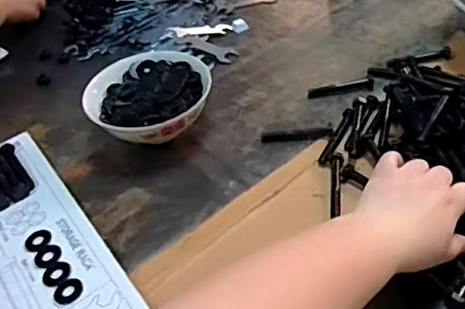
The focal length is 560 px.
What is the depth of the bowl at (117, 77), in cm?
64.4
